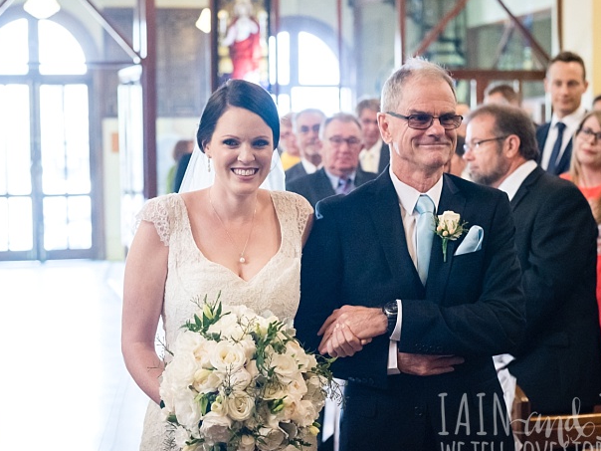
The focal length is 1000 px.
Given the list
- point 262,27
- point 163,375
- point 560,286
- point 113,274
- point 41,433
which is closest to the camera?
point 163,375

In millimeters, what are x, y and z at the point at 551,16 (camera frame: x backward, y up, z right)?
(-12163, 2528, 3038)

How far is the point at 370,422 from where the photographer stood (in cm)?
291

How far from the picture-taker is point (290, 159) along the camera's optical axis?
706 centimetres

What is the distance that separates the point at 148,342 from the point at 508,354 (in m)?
1.62

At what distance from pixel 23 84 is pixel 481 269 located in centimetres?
1180

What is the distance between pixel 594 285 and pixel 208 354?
191 centimetres

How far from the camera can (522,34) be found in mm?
11379

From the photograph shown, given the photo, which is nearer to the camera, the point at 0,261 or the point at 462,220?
the point at 462,220

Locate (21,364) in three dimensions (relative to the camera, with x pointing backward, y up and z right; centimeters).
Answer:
(-775, -109, -219)

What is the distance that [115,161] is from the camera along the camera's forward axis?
1480 centimetres

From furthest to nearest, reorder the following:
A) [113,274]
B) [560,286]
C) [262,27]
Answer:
1. [113,274]
2. [262,27]
3. [560,286]

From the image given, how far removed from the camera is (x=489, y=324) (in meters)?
2.84

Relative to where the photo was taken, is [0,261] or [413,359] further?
[0,261]

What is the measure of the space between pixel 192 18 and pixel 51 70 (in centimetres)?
255

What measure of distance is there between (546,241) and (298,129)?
2.46 meters

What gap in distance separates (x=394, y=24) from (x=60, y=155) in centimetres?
539

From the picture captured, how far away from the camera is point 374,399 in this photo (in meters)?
2.91

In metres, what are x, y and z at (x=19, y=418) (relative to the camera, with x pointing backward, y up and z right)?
(-6.18, -1.21, -1.76)

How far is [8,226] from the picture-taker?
1386cm

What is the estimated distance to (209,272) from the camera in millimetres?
2768

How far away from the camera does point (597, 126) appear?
189 inches
